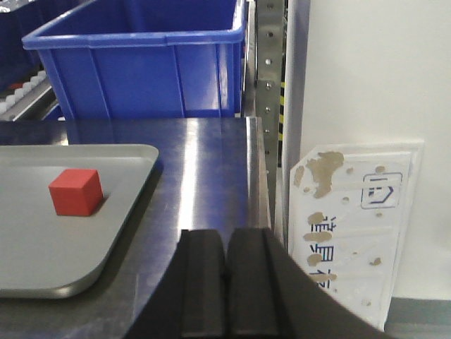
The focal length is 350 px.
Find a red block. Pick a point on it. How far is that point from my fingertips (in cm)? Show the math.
Where the fingertips would meet: pixel (226, 242), depth ≈ 12.0 cm
Red block: pixel (76, 191), depth ≈ 34.2 cm
Forward = object depth − fingertip depth = 34.2 − 12.0 = 22.2 cm
Right of the fingertips ≈ -14.6 cm
Down from the fingertips ≈ 0.5 cm
Distance = √(forward² + right² + down²) = √(22.2² + (-14.6)² + 0.5²) = 26.6 cm
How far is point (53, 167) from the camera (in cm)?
46.5
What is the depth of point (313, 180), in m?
0.869
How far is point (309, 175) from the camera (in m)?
0.863
